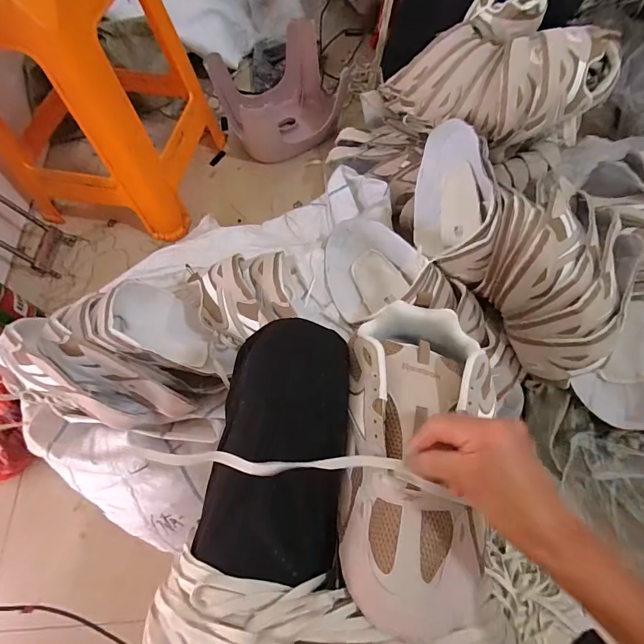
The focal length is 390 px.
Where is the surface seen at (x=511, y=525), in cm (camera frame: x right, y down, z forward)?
(11.7, 12.6, 24.0)

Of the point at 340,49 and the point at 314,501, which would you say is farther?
the point at 340,49

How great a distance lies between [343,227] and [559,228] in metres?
0.387

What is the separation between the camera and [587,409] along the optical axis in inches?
26.44

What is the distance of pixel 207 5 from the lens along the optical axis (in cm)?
103.1

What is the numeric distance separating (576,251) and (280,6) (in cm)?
115.8

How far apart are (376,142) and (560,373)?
1.929ft

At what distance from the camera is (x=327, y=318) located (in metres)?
0.767

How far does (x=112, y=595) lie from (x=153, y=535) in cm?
19.3

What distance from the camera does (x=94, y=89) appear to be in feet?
2.115

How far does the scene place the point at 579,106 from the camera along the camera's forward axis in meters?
0.602

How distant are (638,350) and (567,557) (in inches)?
23.32

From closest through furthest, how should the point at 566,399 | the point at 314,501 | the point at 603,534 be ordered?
the point at 314,501
the point at 603,534
the point at 566,399

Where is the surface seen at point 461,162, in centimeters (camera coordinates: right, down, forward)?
(24.7, -28.3, 68.7)

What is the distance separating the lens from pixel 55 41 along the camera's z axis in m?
0.576

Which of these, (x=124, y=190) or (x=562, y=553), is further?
(x=124, y=190)

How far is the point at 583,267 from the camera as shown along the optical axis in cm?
53.4

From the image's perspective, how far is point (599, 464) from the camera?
2.066ft

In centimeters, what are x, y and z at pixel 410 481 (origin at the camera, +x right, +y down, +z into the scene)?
(7.2, 13.0, 31.7)

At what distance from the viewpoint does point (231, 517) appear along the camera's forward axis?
298 mm

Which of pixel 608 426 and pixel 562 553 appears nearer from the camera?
pixel 562 553

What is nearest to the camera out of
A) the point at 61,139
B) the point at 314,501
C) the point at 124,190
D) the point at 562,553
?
the point at 562,553

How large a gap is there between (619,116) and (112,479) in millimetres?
1274
